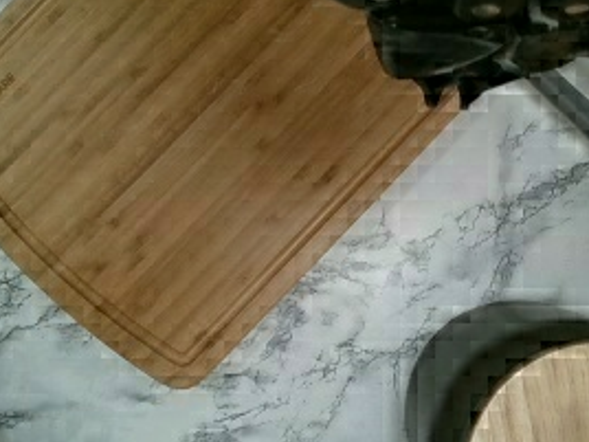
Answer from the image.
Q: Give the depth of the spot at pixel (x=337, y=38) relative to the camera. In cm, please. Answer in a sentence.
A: The spot at pixel (x=337, y=38) has a depth from the camera of 49.2 centimeters.
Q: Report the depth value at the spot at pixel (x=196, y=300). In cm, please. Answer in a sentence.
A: Measured from the camera, the spot at pixel (x=196, y=300) is 50.4 centimeters away.
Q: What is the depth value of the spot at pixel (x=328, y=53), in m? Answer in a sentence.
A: From where the picture was taken, the spot at pixel (x=328, y=53) is about 0.492 meters away.
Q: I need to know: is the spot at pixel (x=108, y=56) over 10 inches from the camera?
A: Yes.
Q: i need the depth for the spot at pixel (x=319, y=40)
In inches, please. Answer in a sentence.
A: The depth of the spot at pixel (x=319, y=40) is 19.4 inches.
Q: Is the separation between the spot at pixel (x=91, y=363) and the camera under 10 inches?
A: No.
